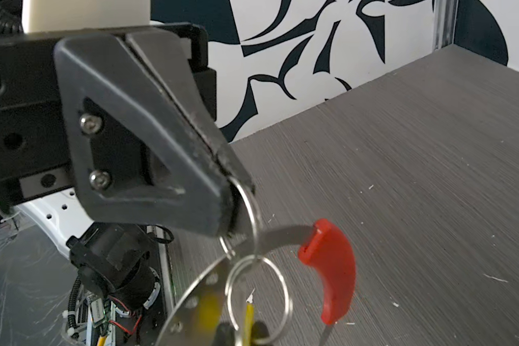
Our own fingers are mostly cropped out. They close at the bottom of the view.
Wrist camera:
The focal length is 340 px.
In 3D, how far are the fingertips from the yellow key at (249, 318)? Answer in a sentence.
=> The distance from the fingertips to the yellow key at (249, 318) is 0.3 inches.
